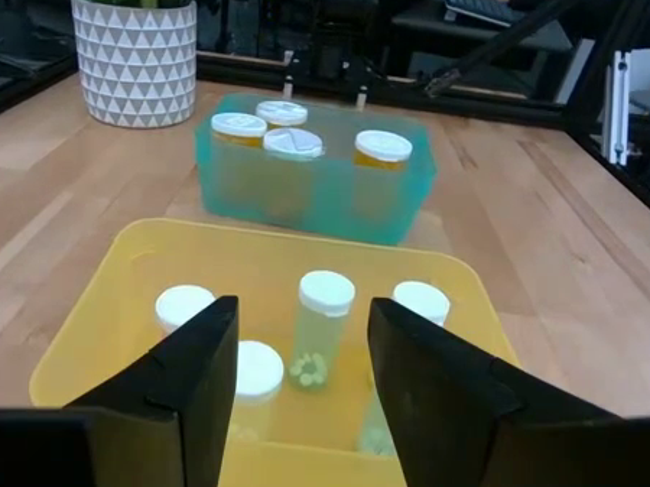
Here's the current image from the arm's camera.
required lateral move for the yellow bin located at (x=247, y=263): left
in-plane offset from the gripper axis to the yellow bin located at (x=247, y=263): 0.7 in to the left, 1.8 in down
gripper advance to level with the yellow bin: 5.8 in
